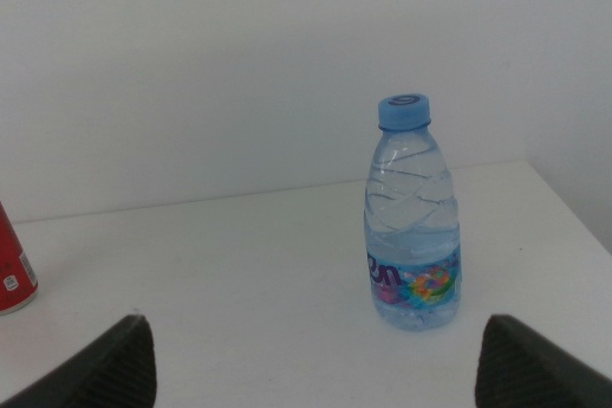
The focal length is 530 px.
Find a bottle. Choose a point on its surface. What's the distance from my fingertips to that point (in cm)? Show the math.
Where the fingertips would meet: pixel (318, 354), depth ≈ 11.9 cm
Bottle: pixel (410, 201), depth ≈ 33.0 cm
Ahead = object depth - fingertip depth = 33.0 - 11.9 = 21.1 cm
Right of the fingertips ≈ 6.9 cm
Down from the fingertips ≈ -3.8 cm
Total distance = sqrt(ahead^2 + right^2 + down^2) = sqrt(21.1^2 + 6.9^2 + (-3.8)^2) = 22.5 cm
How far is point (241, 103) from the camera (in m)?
0.596
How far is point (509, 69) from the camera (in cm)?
56.0
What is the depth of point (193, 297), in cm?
46.1
